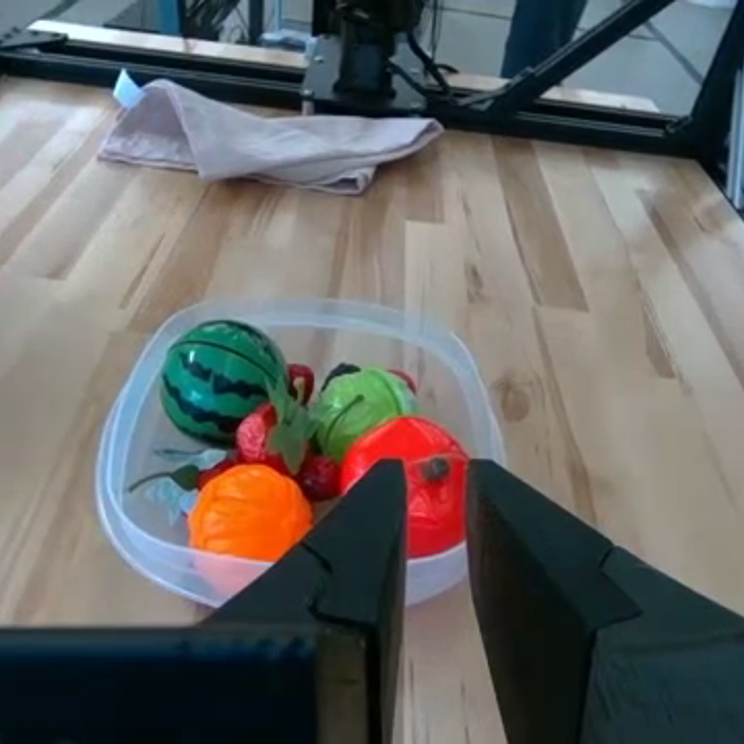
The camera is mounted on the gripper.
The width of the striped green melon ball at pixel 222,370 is 59 mm.
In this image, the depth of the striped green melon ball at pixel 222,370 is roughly 307 mm.
